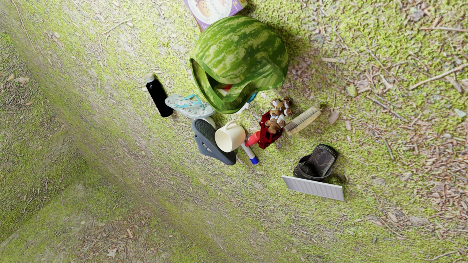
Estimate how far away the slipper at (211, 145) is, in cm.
137.1
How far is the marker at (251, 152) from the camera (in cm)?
139.4
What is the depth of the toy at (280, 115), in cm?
106.9
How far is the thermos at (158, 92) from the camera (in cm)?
150.5
